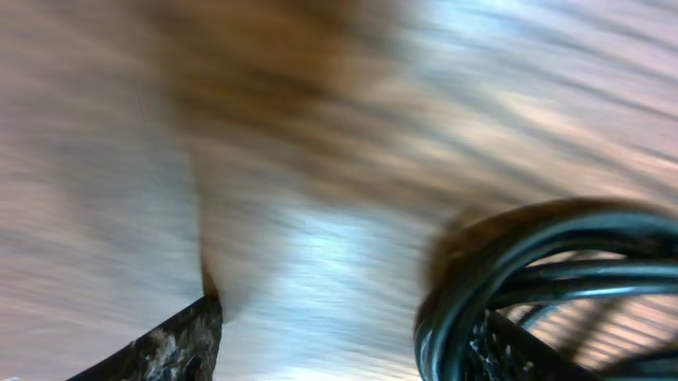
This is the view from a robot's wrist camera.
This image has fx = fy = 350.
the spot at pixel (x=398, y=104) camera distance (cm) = 7
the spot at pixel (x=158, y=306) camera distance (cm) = 10
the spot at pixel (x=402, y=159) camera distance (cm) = 7
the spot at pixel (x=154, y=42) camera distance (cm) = 6
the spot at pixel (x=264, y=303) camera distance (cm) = 9
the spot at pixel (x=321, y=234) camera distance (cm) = 8
